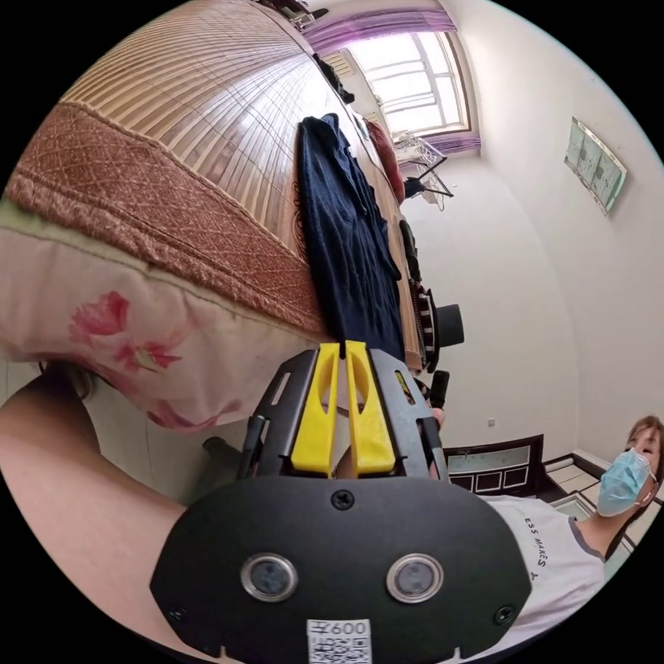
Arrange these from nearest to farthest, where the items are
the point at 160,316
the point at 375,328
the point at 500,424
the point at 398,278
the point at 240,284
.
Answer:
the point at 160,316, the point at 240,284, the point at 375,328, the point at 398,278, the point at 500,424

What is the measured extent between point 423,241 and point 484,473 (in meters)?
5.336

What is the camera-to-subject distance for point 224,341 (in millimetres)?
168

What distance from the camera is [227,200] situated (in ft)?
0.514

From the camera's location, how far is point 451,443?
3.353 meters

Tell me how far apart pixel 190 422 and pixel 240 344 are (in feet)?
0.484

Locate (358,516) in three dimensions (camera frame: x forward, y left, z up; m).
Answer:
(0.041, -0.007, -0.049)

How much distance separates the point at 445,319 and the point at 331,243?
331.0cm

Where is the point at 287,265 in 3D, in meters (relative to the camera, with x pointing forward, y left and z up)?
(0.228, 0.052, 0.076)

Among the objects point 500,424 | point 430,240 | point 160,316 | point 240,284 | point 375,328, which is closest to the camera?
point 160,316

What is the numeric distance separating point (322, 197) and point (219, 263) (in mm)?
253

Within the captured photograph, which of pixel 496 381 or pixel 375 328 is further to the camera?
pixel 496 381

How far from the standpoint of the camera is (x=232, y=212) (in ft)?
0.533

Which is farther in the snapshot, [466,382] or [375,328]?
[466,382]

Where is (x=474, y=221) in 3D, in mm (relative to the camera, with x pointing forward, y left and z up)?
(3510, -3099, 2493)

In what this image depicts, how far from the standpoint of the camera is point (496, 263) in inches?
126.19

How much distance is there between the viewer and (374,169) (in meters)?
1.155

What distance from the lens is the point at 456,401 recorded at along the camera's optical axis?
3429 mm

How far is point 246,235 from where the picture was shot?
0.177 metres

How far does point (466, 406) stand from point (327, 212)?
168.85 inches

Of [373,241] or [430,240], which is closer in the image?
[373,241]

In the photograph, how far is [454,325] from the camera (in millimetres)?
2894

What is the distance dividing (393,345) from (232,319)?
0.543 m
